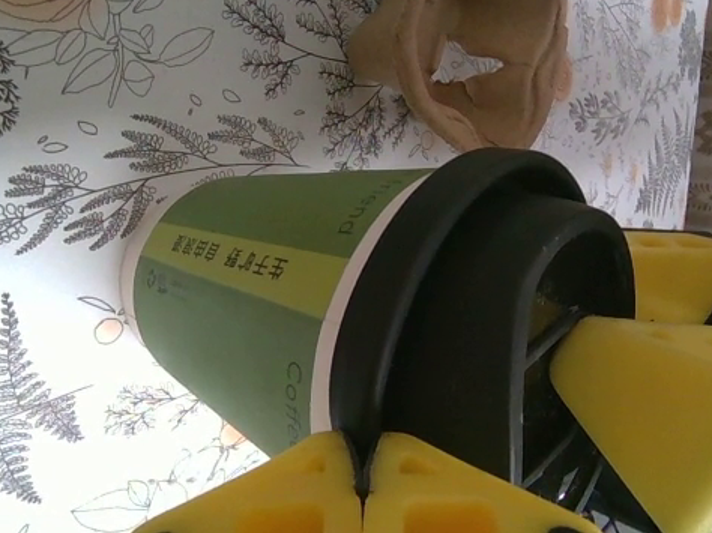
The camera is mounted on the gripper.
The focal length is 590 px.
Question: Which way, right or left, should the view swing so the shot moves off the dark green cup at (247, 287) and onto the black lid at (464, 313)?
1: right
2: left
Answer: 1

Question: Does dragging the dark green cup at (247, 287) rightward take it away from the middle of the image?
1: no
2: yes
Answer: 1

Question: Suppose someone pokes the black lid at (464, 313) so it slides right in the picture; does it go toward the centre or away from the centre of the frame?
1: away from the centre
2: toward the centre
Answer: 1

